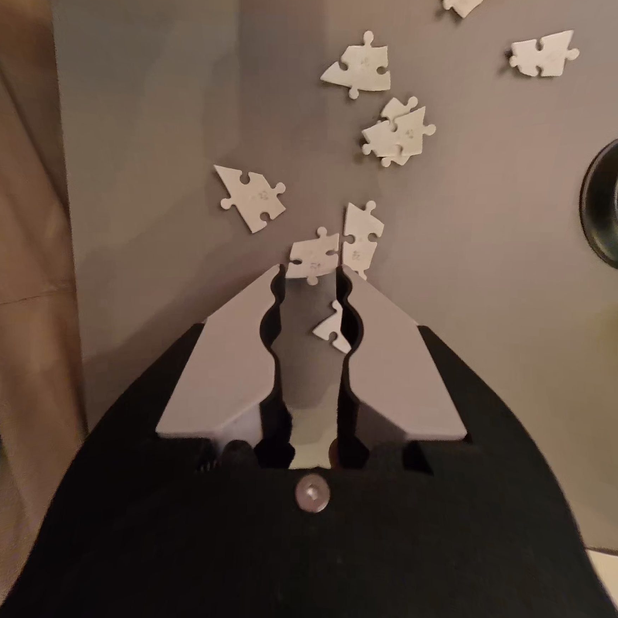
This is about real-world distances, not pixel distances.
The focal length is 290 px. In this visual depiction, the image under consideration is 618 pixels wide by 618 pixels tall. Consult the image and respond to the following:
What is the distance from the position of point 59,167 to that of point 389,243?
0.202m

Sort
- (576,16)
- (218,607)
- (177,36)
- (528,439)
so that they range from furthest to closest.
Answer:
1. (576,16)
2. (177,36)
3. (528,439)
4. (218,607)

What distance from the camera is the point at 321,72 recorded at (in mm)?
156

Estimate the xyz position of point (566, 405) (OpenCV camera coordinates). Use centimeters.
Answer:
(17.5, 6.4, 19.6)

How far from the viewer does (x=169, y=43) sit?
0.146 meters

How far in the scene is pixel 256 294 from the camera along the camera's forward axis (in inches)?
4.27

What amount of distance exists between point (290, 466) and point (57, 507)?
0.142 m

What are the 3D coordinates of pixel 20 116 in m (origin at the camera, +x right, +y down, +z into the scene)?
(-0.170, -0.114, 0.164)

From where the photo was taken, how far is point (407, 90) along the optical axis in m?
0.162

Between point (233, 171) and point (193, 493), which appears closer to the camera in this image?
point (193, 493)

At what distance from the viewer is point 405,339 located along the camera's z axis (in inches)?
3.49

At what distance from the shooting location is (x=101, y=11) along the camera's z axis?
0.460 ft

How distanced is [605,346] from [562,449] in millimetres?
76

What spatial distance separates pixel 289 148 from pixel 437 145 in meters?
0.089

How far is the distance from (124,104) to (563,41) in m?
0.260

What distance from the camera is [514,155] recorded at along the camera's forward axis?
0.174 m

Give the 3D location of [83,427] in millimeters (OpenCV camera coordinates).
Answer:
(-127, 66, 167)

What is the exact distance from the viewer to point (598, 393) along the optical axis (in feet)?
0.649

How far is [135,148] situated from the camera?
0.150 meters

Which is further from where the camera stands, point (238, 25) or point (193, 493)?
point (238, 25)

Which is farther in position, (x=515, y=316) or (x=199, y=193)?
(x=515, y=316)

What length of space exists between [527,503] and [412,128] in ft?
0.590

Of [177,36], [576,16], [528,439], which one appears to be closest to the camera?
[528,439]
